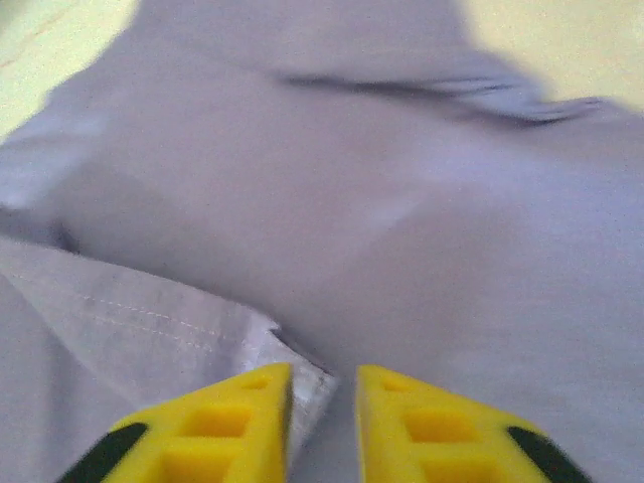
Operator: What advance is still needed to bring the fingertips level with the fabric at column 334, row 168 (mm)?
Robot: 101 millimeters
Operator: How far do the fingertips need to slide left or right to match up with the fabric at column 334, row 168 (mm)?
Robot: right by 4 millimeters
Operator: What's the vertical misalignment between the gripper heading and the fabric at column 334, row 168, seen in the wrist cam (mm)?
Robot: up by 23 millimeters
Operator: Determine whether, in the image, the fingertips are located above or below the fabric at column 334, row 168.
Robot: below
